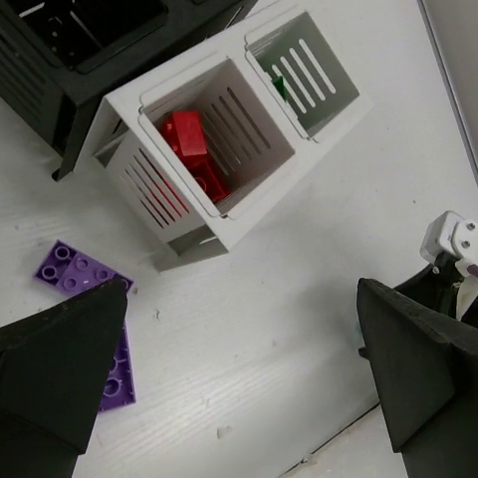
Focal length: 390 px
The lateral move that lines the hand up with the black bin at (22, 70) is 5 inches left.
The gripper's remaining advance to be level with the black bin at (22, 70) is 5 inches.
